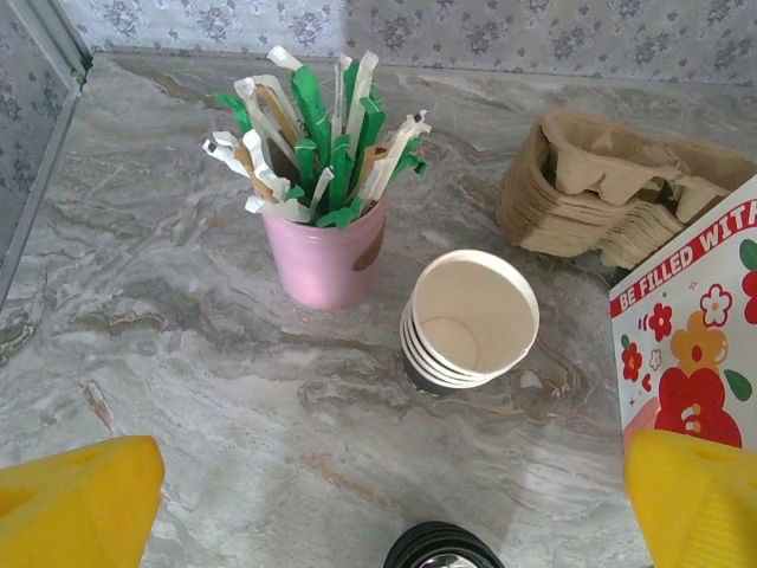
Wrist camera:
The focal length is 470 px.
To reach the brown cup carrier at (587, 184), does the pink cup at (327, 265) need to go left or right, judging by the image?
=> right
To get to the pink cup at (327, 265), must the white paper cup at (474, 308) move right or left in the picture?
=> left
Would 5 in of travel straight ahead put the fingertips further forward than the white paper cup at (474, 308)?
=> no
